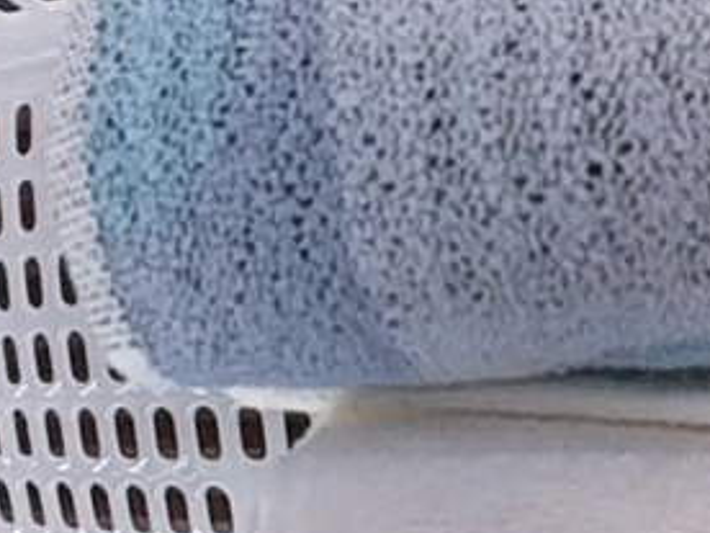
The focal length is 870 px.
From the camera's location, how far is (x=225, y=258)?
9.5cm

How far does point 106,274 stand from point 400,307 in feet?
0.12

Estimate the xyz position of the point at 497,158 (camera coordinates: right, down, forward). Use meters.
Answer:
(0.014, -0.011, 0.084)

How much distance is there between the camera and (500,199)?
8.5cm

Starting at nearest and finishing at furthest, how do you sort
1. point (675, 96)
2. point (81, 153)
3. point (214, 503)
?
1. point (675, 96)
2. point (81, 153)
3. point (214, 503)

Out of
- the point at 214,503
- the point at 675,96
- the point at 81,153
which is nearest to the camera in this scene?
the point at 675,96

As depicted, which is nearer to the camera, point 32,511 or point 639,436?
point 639,436

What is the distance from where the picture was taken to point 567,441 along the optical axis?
9.6 cm

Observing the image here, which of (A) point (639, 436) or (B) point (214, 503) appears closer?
(A) point (639, 436)

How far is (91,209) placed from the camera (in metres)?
0.10

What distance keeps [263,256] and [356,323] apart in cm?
1.2

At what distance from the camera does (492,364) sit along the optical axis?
96mm

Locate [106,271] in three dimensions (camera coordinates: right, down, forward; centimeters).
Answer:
(-2.9, 0.0, 10.0)

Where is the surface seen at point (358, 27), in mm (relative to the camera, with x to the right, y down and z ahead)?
(0, -24, 87)

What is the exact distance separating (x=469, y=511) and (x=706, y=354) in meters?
0.03

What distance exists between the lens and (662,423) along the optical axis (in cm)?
9.4

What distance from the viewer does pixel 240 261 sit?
0.311 feet

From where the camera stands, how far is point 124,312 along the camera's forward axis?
0.335ft

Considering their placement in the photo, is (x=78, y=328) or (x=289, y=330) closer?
(x=289, y=330)

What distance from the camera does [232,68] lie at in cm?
9.2

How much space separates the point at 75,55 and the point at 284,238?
3.5cm

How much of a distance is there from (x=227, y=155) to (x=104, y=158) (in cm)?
1.6
